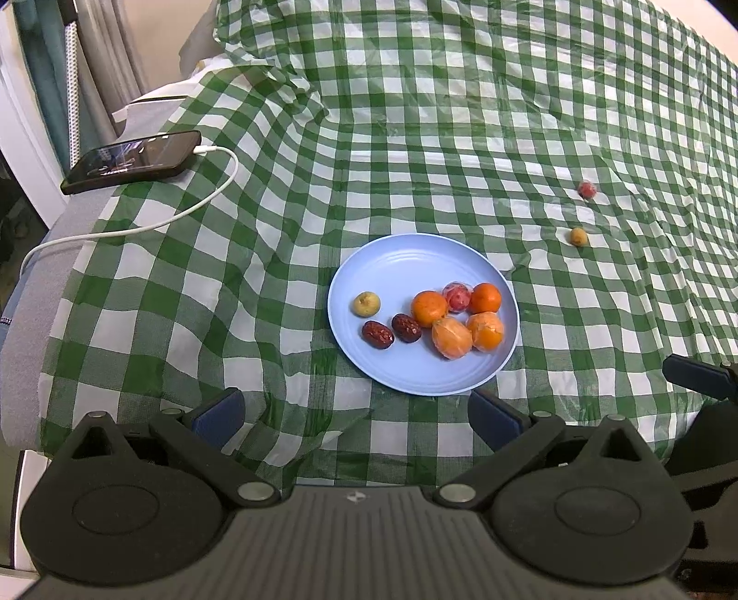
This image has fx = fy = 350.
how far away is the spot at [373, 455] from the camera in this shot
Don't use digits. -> Twenty-eight centimetres
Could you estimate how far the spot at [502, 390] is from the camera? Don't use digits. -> Thirty-one centimetres
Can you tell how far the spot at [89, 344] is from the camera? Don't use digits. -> Eighteen centimetres
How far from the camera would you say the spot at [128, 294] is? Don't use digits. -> Twenty-one centimetres
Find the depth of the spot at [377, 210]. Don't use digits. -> Forty-six centimetres
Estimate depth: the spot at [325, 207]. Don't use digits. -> Forty-five centimetres
